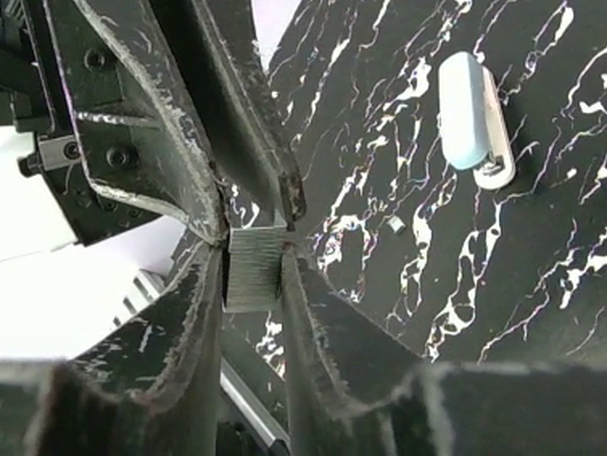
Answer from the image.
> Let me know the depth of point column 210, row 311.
Roughly 104 mm from the viewpoint.
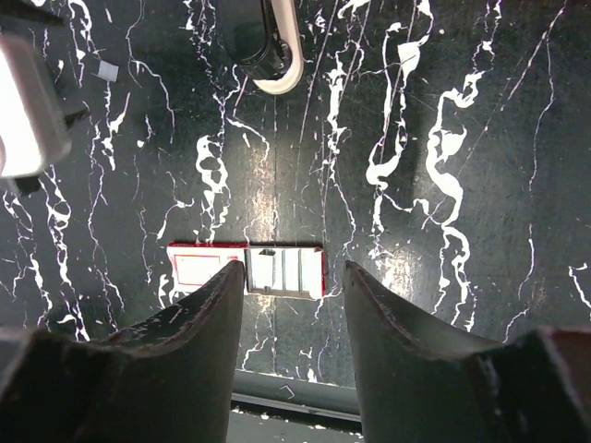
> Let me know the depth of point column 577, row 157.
Roughly 221 mm from the viewpoint.
